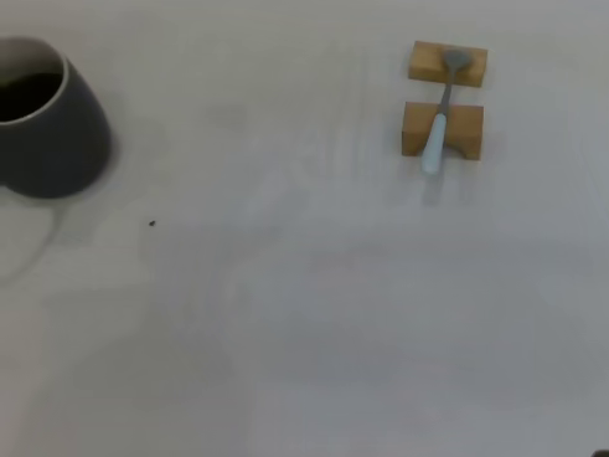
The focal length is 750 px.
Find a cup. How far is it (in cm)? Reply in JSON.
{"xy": [51, 137], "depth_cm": 50.4}
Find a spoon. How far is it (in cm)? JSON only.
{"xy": [435, 133], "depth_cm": 56.2}
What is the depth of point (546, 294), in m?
0.523
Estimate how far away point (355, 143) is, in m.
0.589
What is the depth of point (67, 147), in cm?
51.5
